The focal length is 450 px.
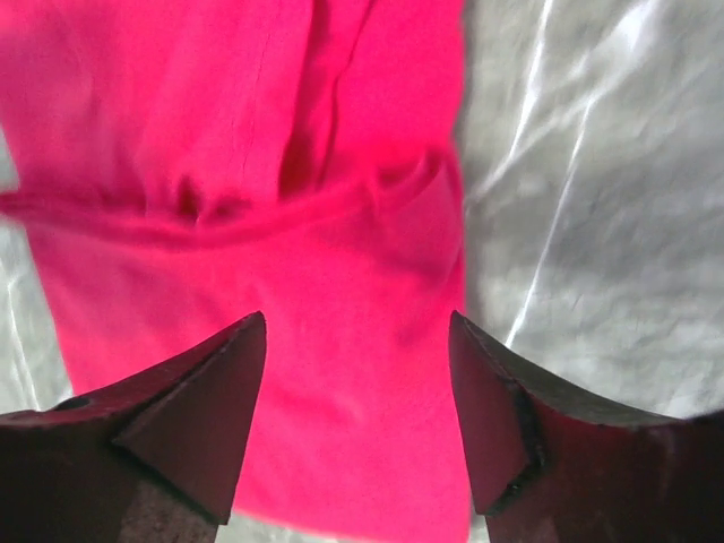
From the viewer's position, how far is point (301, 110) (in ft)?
0.555

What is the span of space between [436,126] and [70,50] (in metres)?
0.169

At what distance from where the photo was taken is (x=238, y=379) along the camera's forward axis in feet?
0.387

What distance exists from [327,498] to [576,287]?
16.1cm

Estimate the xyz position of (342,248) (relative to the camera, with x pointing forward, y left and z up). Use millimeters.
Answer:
(183, 12, 9)

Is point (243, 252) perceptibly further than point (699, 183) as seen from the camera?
Yes

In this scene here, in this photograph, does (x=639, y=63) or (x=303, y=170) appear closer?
(x=639, y=63)

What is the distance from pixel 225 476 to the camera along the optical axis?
10.9cm

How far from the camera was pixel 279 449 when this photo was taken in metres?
0.227

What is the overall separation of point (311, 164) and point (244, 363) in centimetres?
8.8

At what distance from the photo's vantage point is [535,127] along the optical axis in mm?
154

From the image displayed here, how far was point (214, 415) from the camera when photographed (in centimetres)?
10.1

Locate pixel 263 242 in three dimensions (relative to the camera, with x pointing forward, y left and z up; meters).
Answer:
(0.193, 0.047, 0.012)

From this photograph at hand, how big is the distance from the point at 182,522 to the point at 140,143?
0.569 ft

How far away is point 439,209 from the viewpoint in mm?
167

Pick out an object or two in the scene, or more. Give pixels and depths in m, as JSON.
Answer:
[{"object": "folded crimson t-shirt", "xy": [260, 282], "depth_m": 0.202}, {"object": "marbled table", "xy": [588, 226], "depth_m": 0.160}]

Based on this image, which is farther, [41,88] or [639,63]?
[41,88]

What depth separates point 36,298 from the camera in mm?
269
